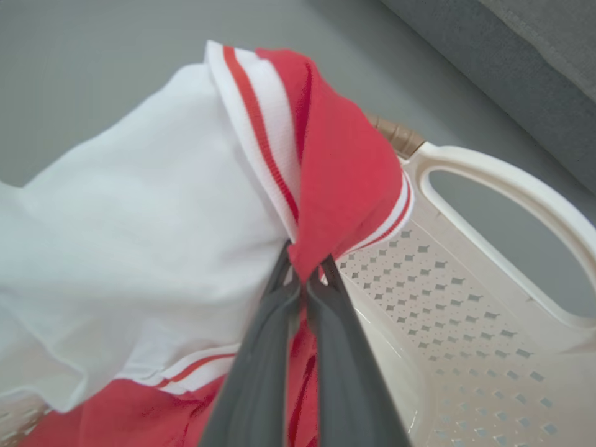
**The surface at (526, 349) and the surface at (451, 426): which one is nearer to the camera?
(A) the surface at (526, 349) (B) the surface at (451, 426)**
(A) the surface at (526, 349)

**how far is the surface at (526, 349) from the surface at (176, 15) in real life
(A) 1143mm (B) 417mm (C) 690mm (D) 252mm**
(B) 417mm

**Q: distance between the surface at (63, 67) and the surface at (133, 23)?
(A) 82mm (B) 374mm (C) 175mm**
(A) 82mm

**Is the surface at (133, 23) more in the foreground than the surface at (481, 108)?
(A) Yes (B) No**
(A) Yes

